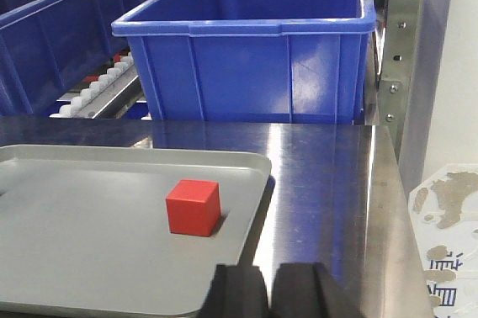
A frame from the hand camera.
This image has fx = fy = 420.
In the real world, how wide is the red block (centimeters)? About 4.7cm across.
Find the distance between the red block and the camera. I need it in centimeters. Maybe 34.1cm.
